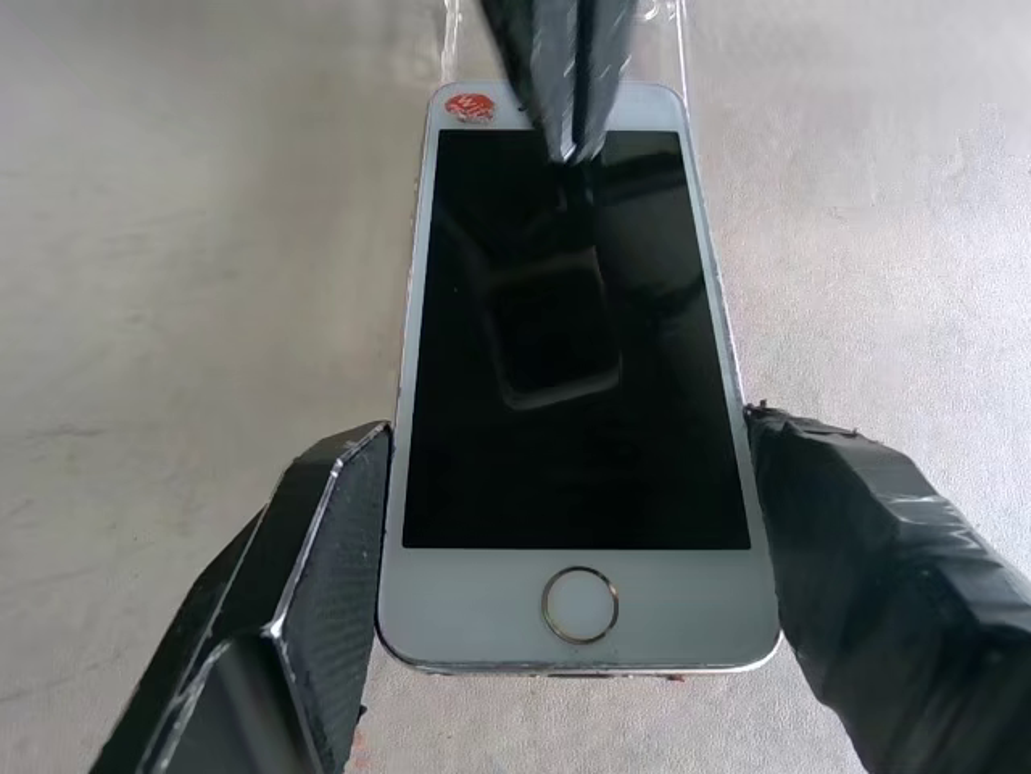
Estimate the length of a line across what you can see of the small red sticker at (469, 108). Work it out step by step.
Physical span ≈ 1.0 cm
Endpoints: (445, 108), (493, 108)
Span in the image = 493 - 445 = 48 px
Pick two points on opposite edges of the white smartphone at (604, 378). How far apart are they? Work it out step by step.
Physical span ≈ 5.4 cm
Endpoints: (401, 376), (736, 380)
Span in the image = √((736 - 401)² + (380 - 376)²) = 335 px
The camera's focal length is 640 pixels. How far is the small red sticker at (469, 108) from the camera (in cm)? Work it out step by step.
Distance = focal length · physical span / span in the image = 640 · 1.0 / 48 = 13.3 cm
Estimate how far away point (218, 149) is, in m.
0.136
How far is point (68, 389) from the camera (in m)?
0.118
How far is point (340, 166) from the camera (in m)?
0.141
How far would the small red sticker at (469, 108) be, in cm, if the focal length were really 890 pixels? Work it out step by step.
Distance = focal length · physical span / span in the image = 890 · 1.0 / 48 = 18.5 cm
